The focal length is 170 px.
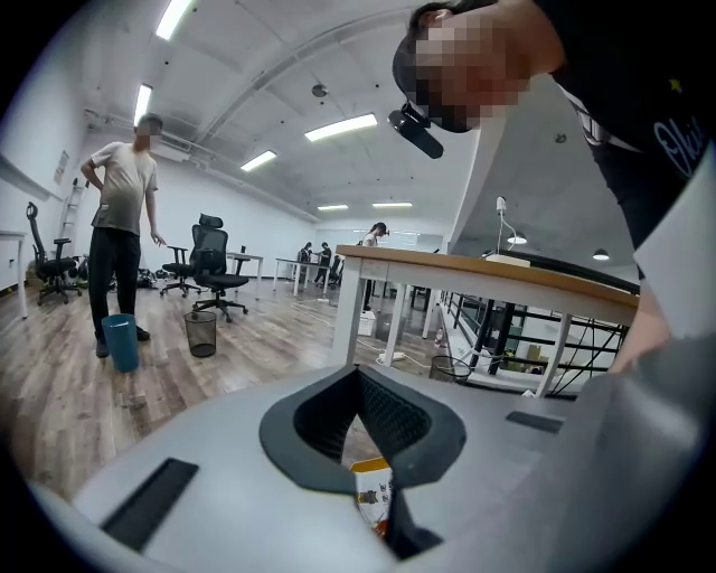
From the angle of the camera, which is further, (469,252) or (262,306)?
(469,252)

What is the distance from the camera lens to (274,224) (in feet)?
17.58

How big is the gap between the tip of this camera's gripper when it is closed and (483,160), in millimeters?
2356

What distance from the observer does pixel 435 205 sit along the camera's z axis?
519.9cm

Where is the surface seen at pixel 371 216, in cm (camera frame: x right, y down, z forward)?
(63.0, -250.4, 604.6)

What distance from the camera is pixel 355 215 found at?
6.25 m

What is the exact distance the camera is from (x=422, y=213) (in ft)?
17.70

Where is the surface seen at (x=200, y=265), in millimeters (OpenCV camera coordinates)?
(-1689, -191, 1460)

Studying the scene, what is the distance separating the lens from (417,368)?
1.21 metres

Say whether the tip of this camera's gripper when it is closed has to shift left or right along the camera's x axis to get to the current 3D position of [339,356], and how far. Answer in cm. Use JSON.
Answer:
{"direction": "left", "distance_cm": 5.1}

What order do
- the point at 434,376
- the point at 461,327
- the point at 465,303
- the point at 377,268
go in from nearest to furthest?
1. the point at 377,268
2. the point at 434,376
3. the point at 461,327
4. the point at 465,303

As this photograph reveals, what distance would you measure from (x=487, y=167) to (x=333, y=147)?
3.46m

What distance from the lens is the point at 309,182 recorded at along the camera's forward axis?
17.426ft

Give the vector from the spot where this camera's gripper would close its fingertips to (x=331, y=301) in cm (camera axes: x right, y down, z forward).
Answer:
(-49.2, 32.6, 332.6)

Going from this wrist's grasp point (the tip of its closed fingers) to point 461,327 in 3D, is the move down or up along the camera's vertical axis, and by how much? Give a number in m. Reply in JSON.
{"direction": "down", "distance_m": 0.469}

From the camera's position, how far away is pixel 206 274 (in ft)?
4.94

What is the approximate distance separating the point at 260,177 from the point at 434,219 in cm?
578.7

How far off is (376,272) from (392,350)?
84.6 centimetres

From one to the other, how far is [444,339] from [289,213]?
6284 millimetres

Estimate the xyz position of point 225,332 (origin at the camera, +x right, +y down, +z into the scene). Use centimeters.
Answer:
(-116.0, 44.6, 125.9)

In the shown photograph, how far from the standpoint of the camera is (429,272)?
1.130 ft

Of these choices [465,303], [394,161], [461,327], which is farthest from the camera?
[465,303]

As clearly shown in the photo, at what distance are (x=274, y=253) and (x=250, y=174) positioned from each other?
2.68 m

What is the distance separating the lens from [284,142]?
3233 mm

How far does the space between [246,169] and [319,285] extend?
13.258ft

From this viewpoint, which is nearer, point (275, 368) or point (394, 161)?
point (275, 368)

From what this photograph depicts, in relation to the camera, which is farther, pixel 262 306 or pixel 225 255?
pixel 262 306
